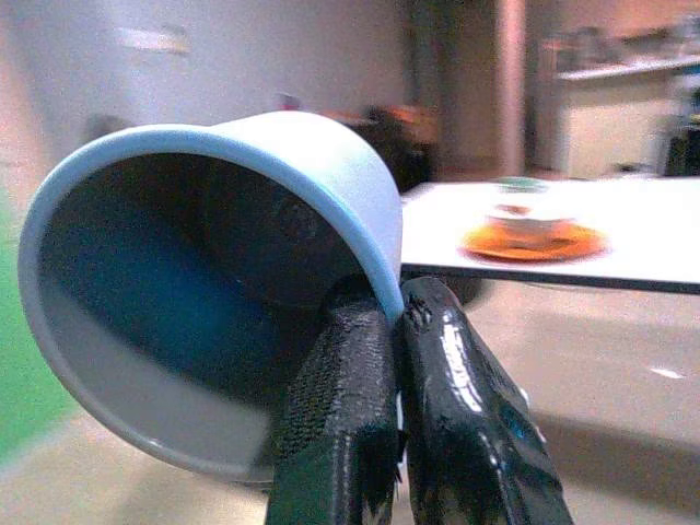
Checking: how far is the spot at pixel <401, 313> from the pale blue cup at pixel <219, 284>? Answer in inches.
=> Roughly 3.4 in.
Please report the distance between the lens and the spot at pixel <146, 435>. Answer in inches.
=> Roughly 3.9 in.
Identify whichever of the spot at pixel <219, 141> and the pale blue cup at pixel <219, 284> lies farther from the camera.
=> The pale blue cup at pixel <219, 284>.
From where this photo was taken, how far away is the spot at pixel <209, 426>? Answer in inches.
=> Roughly 4.3 in.
Please determine how far apart the spot at pixel <445, 314> and the spot at pixel <146, 435> are. Answer in inches.
=> Roughly 2.8 in.
The spot at pixel <46, 248> is how far from the spot at pixel <209, 426>? Answer in inches.
=> Roughly 2.1 in.
Measure how far the spot at pixel <219, 141> and the spot at pixel <257, 393> are from each other. Answer in inches.
=> Roughly 3.0 in.
